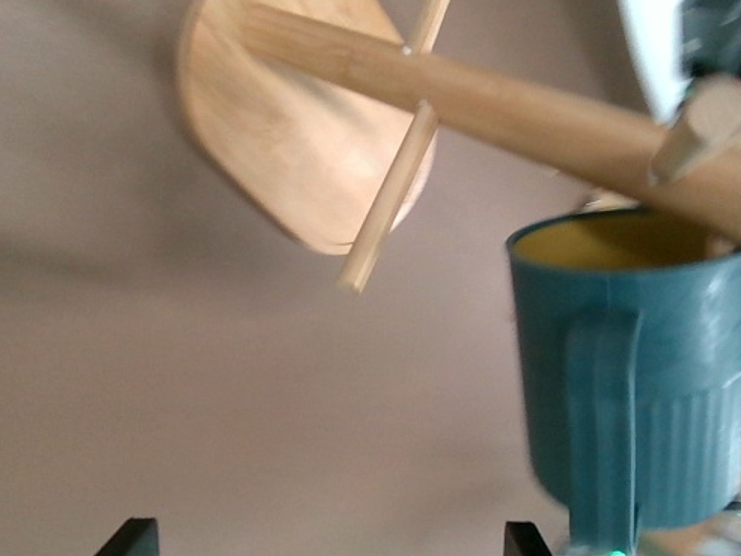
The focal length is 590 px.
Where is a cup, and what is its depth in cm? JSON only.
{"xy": [634, 326], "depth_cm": 15.2}
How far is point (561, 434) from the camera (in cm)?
17.5
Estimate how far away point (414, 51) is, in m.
0.22
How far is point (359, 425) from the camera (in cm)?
57.9
